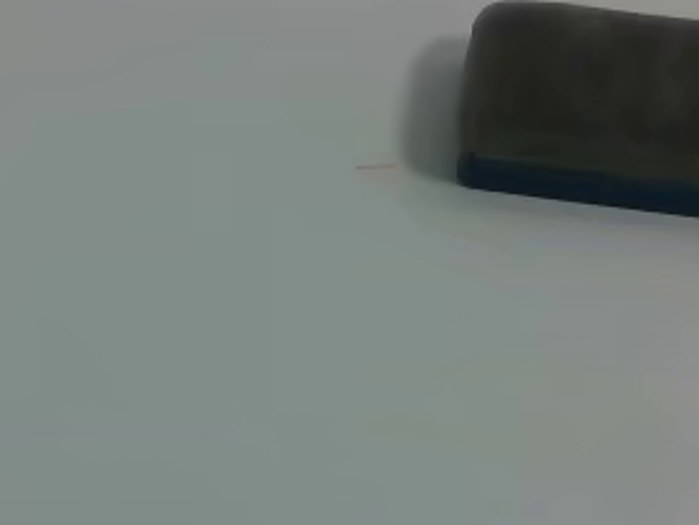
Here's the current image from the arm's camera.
point (561, 97) camera depth: 44.9 cm.
Euclidean distance point (695, 135) to point (589, 488): 10.8 cm.
point (589, 488) depth (from camera): 40.0 cm.
